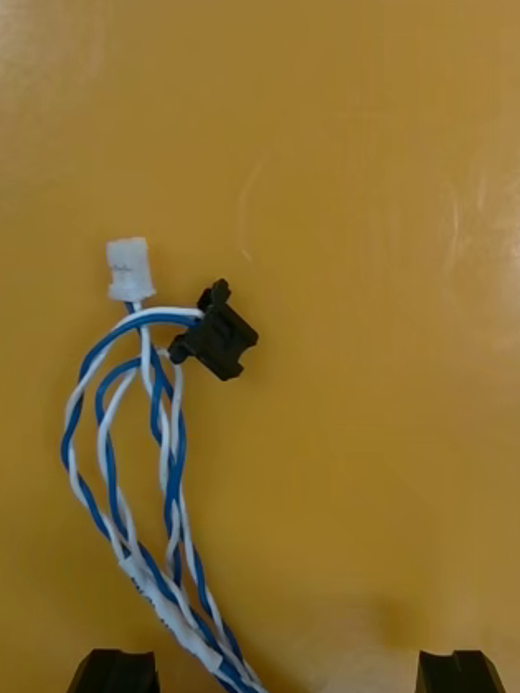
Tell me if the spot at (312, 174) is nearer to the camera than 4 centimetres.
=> no
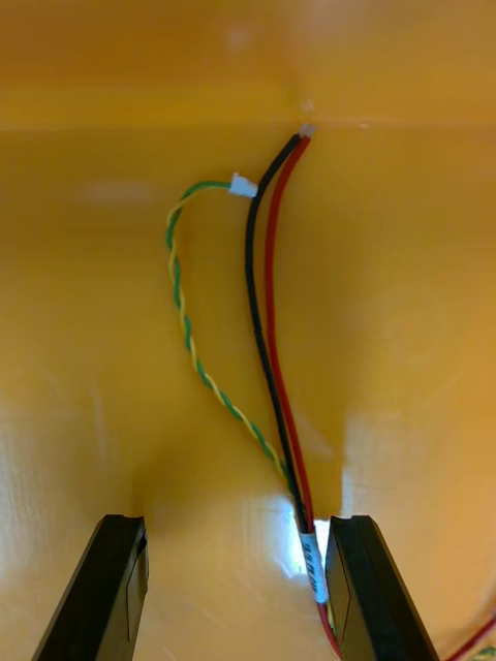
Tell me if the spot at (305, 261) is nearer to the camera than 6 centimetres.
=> no
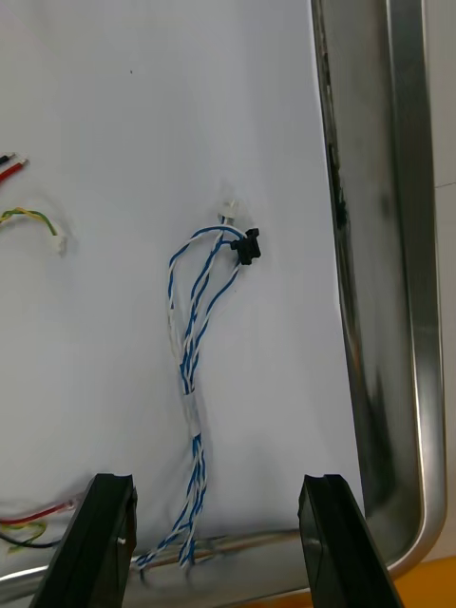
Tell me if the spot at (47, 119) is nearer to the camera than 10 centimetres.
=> no
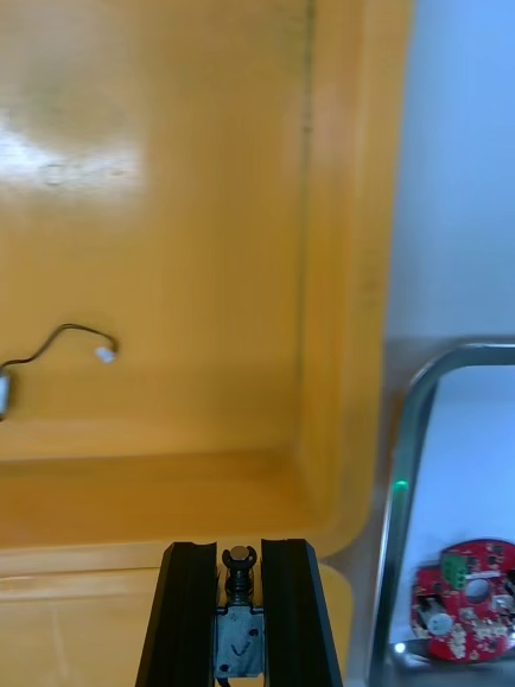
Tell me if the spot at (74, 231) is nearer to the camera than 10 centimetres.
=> no
